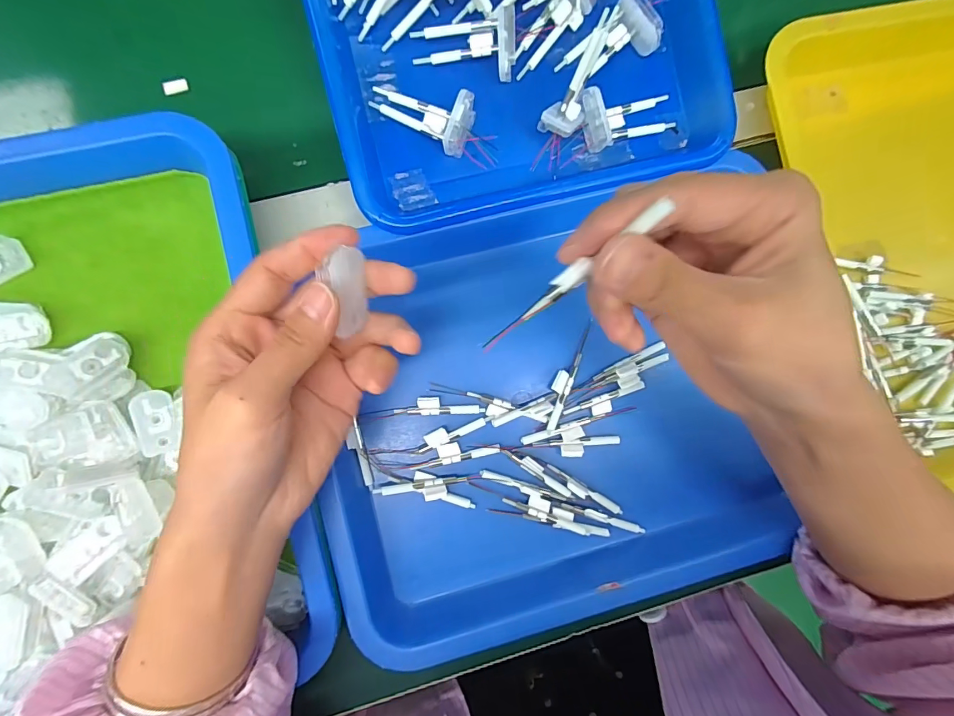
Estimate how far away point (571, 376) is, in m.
0.284
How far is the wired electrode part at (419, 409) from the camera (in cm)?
28.2
